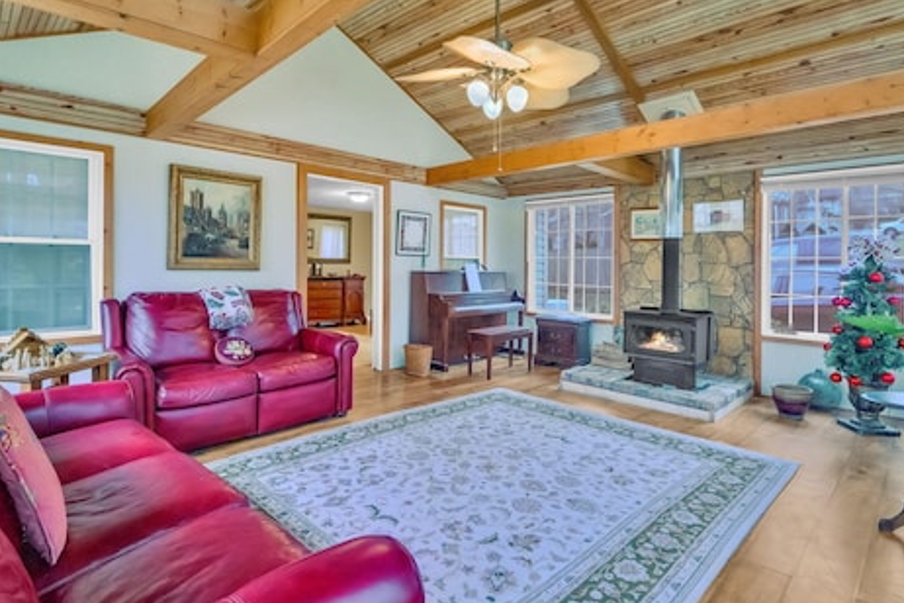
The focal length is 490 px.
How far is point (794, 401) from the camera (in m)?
4.121
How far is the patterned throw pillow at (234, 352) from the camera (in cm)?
363.5
